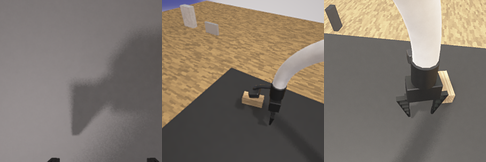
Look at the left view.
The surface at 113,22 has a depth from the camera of 16.2 cm.
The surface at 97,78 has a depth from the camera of 17.0 cm.
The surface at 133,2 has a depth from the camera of 15.8 cm.
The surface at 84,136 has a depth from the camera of 18.0 cm.
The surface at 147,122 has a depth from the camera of 17.3 cm.
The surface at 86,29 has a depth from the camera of 16.4 cm.
